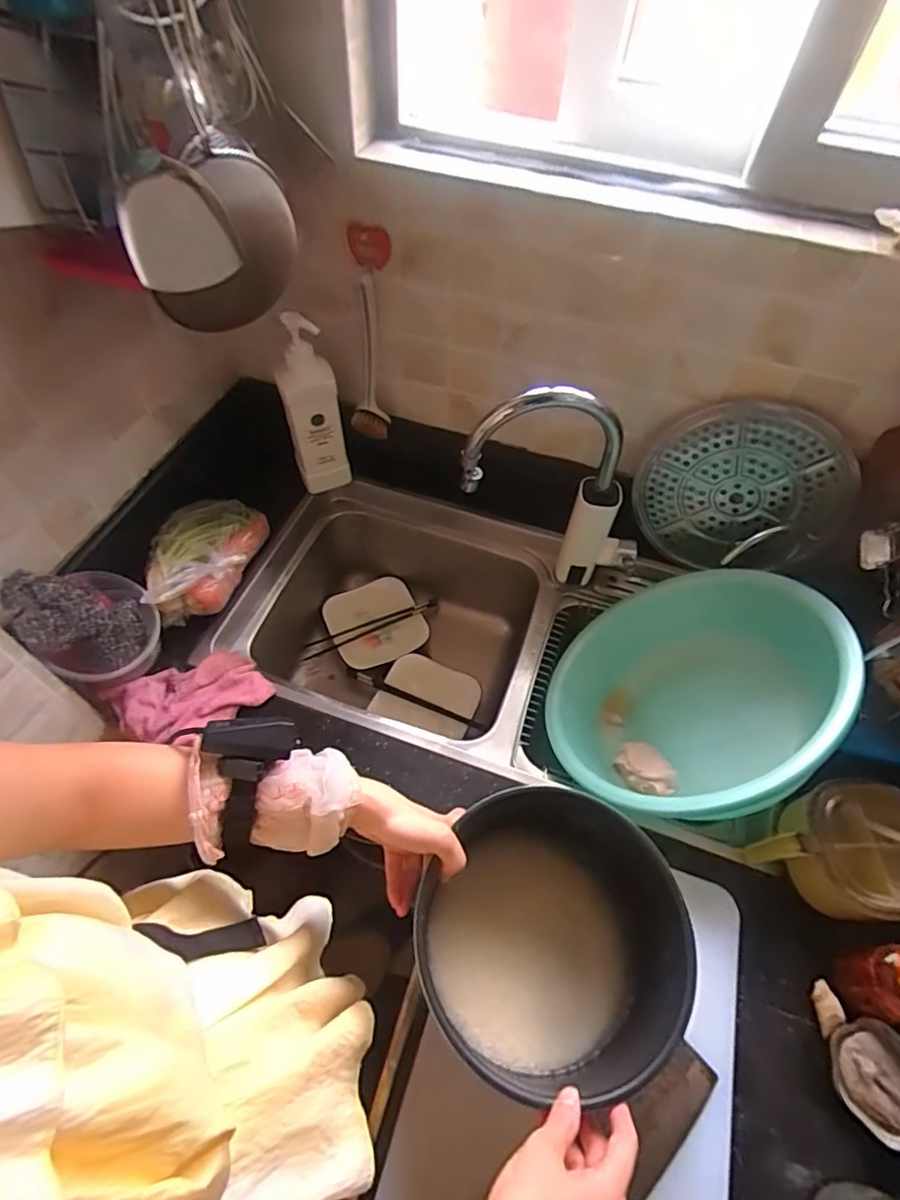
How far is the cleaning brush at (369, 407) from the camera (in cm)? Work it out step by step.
Edges: (371, 275), (370, 438)
True size across the line of sight ≈ 24.3 cm
Size in the image = √((371 − 370)² + (438 − 275)²) = 163 px
Focal length ≈ 570 px
Distance = focal length × true size ÷ size in the image = 570 × 24.3 ÷ 163 = 85.0 cm
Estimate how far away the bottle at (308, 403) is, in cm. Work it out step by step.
Edges: (288, 312), (334, 489)
True size across the line of sight ≈ 28.0 cm
Size in the image = √((334 − 288)² + (489 − 312)²) = 183 px
Distance = focal length × true size ÷ size in the image = 570 × 28.0 ÷ 183 = 87.2 cm
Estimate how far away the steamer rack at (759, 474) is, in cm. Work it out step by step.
Edges: (631, 486), (859, 486)
True size across the line of sight ≈ 32.8 cm
Size in the image = 859 − 631 = 228 px
Distance = focal length × true size ÷ size in the image = 570 × 32.8 ÷ 228 = 82.0 cm
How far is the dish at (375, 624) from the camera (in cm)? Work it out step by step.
Edges: (333, 644), (420, 607)
True size across the line of sight ≈ 17.9 cm
Size in the image = √((420 − 333)² + (644 − 607)²) = 95 px
Distance = focal length × true size ÷ size in the image = 570 × 17.9 ÷ 95 = 107.4 cm
